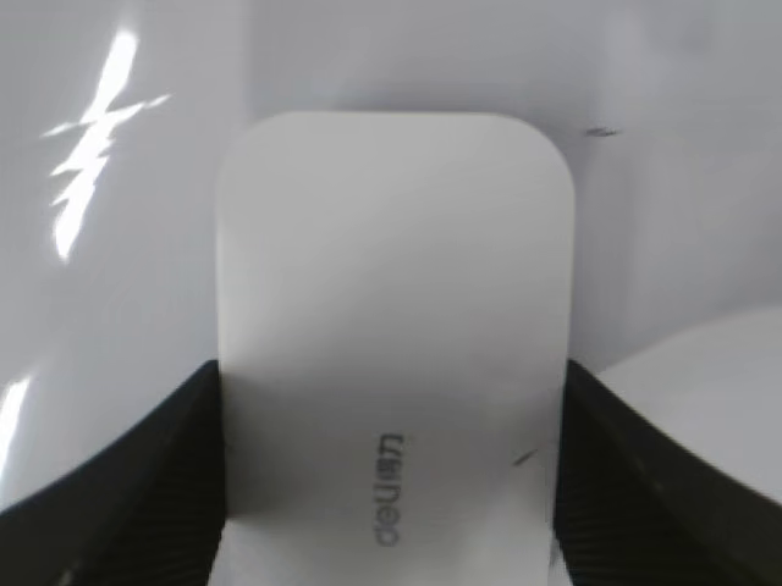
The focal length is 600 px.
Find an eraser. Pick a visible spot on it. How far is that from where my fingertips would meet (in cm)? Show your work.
Where the fingertips would meet: at (387, 396), depth ≈ 12.1 cm
Eraser: at (391, 330), depth ≈ 10.2 cm
Forward = object depth − fingertip depth = 10.2 − 12.1 = -1.9 cm
Right of the fingertips ≈ 0.1 cm
Down from the fingertips ≈ -1.5 cm
Straight-line distance = √(forward² + right² + down²) = √((-1.9)² + 0.1² + (-1.5)²) = 2.4 cm
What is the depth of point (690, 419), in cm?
13.5
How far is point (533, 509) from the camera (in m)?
0.107
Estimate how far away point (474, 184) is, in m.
0.099
